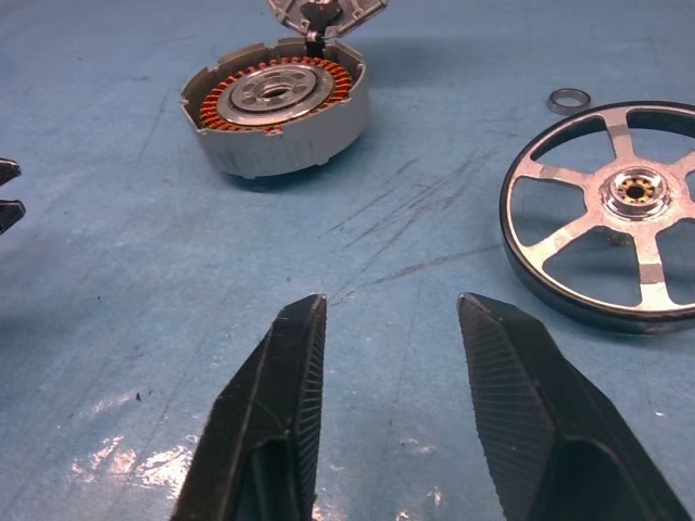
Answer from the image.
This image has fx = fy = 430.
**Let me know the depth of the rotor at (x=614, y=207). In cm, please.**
14.3

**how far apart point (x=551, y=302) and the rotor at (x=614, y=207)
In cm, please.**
3.8

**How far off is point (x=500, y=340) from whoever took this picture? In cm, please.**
7.4

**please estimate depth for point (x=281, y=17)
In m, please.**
0.236

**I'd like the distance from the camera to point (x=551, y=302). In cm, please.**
14.5

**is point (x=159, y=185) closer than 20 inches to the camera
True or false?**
True.

